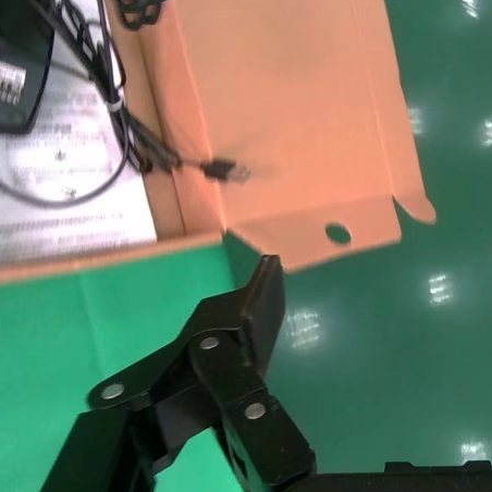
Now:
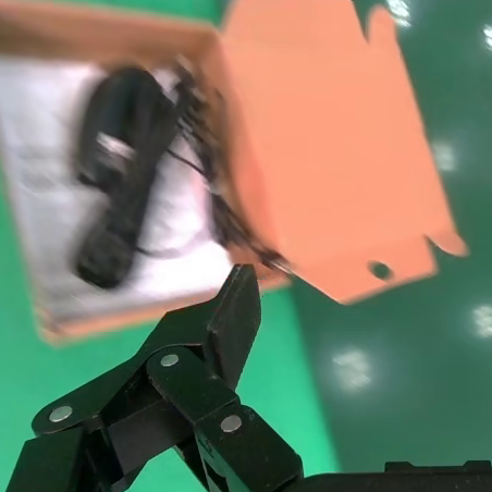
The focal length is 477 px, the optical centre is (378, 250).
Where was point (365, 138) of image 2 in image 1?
[333, 76]
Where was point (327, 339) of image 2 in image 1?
hidden
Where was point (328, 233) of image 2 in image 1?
[281, 185]
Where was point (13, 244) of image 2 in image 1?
out of view
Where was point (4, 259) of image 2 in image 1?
out of view
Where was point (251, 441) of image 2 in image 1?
on the gripper
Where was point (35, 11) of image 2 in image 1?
out of view
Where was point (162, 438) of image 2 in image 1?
on the gripper
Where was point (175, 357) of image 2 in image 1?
on the gripper
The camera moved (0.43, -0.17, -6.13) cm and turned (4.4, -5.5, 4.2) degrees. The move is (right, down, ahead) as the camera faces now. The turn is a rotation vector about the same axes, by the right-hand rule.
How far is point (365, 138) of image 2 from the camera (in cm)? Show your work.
In image 1: (333, 76)
Lens distortion: small
Without the rotation = (333, 76) rotated by (-4.4, 5.5, -4.2) degrees = (369, 119)
Parallax in y = 119 - 138 = -19 px
Pixels from centre = 119 - 250 = -131 px
Depth = (focal length × move down - pixels from centre × move ahead) / parallax = (477 × (-0.17) - (-131) × (-6.13)) / (-19) = (-81.09 - 803.03) / (-19) = -884.12 / (-19) = 46.5 cm
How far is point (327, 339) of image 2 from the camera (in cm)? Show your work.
In image 1: hidden, so can't triangulate
Estimated depth ≈ 48.6 cm
